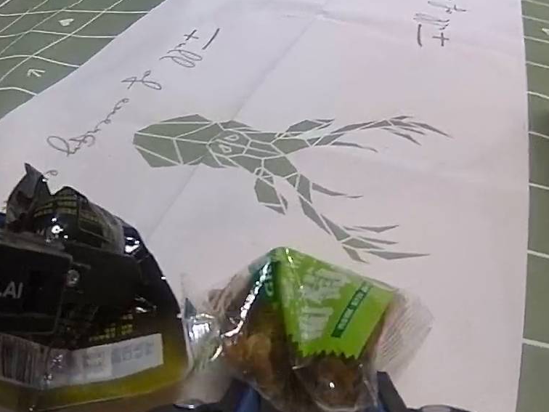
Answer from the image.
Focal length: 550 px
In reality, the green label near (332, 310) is 2.6 cm wide.
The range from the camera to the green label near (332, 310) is 13.5 cm.
